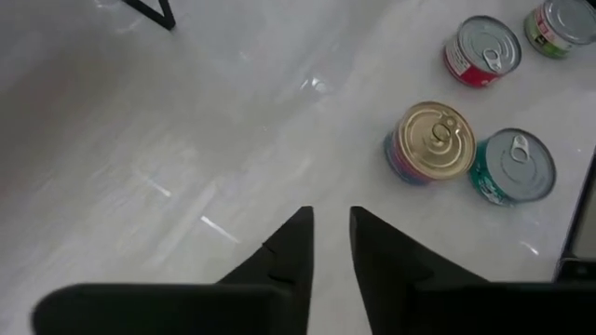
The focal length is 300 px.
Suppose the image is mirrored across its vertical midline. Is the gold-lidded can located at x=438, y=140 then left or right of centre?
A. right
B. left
B
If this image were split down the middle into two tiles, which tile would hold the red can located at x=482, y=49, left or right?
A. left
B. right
B
